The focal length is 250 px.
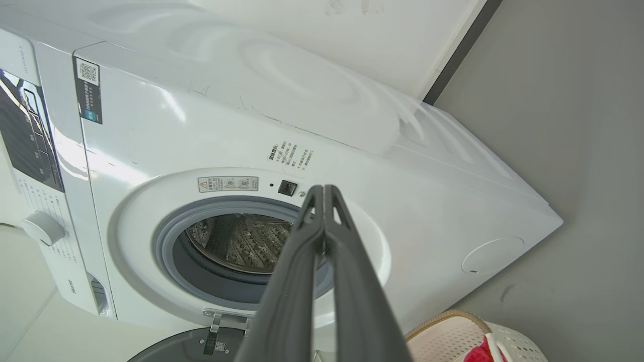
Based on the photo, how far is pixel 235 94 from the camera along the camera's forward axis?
284 millimetres

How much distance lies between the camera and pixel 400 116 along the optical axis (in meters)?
0.519

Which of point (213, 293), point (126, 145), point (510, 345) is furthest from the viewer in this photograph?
point (213, 293)

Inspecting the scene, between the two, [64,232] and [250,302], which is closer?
[64,232]

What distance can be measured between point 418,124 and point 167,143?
1.529 ft

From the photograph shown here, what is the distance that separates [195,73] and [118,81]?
7.7cm

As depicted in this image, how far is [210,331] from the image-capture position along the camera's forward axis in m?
0.537

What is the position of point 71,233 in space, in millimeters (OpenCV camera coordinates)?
(-393, 87, 371)

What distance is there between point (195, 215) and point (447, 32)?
0.872m

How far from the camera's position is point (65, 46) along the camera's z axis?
8.87 inches

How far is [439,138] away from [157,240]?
0.561 meters

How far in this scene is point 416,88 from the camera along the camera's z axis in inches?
34.31

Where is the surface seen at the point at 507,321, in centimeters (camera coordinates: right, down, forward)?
(36.2, 27.8, 46.0)

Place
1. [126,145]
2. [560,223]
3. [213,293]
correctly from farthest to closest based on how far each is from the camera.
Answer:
[213,293] > [560,223] > [126,145]

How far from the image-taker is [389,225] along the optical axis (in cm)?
37.8

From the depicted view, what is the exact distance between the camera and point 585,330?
1.149ft

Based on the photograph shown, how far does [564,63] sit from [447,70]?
0.374 m

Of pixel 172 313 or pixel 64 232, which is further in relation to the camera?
pixel 172 313

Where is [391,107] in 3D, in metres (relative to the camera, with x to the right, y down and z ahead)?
(0.161, -0.160, 0.560)

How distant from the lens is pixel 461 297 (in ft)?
1.778

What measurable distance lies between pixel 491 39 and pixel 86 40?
0.926 m

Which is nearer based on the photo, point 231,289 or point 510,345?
point 510,345

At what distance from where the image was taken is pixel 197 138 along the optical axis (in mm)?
278
